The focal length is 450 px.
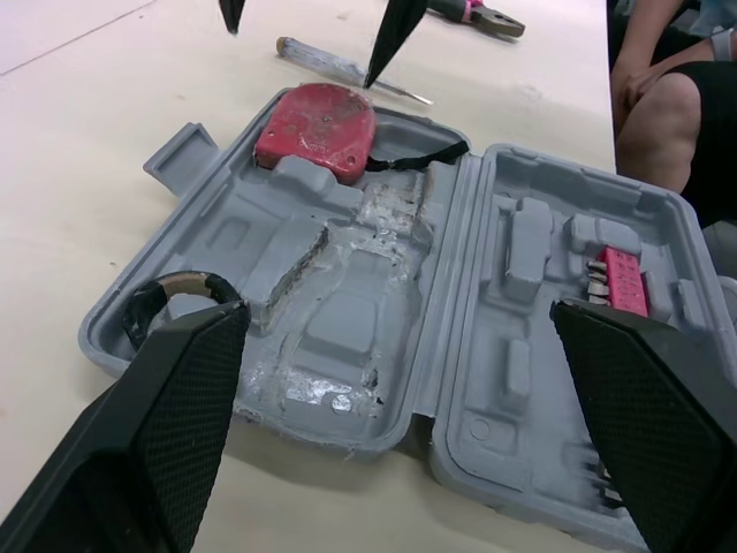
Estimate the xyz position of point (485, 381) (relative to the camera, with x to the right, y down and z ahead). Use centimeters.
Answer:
(4.6, 4.0, 17.5)

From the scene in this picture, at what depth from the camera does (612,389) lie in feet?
0.257

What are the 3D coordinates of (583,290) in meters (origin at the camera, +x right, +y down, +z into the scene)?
(0.105, 0.005, 0.217)

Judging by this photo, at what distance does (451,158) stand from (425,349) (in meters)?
0.130

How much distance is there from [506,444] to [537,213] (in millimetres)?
125

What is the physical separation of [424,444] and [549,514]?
0.151 feet

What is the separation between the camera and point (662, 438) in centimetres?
6.5

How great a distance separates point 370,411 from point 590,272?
0.133 m

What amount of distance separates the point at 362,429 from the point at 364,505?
2.4 centimetres

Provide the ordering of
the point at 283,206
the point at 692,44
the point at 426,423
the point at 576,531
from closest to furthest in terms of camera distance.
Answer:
1. the point at 576,531
2. the point at 426,423
3. the point at 283,206
4. the point at 692,44

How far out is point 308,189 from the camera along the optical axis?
22.6 centimetres

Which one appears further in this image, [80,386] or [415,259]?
[415,259]

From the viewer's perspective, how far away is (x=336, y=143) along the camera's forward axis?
0.246 metres

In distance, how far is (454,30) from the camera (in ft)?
1.410

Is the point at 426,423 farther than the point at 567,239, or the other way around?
the point at 567,239

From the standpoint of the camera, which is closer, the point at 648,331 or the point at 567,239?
the point at 648,331

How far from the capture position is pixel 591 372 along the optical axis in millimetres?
86

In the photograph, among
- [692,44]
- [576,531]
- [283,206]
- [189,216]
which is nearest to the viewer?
[576,531]

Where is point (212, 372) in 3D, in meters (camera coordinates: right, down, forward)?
(-0.027, 0.016, 0.080)

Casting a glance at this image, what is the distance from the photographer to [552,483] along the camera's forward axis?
154 millimetres

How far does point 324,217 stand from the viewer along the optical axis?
224 mm

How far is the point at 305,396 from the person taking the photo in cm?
16.4

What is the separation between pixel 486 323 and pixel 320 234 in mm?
83
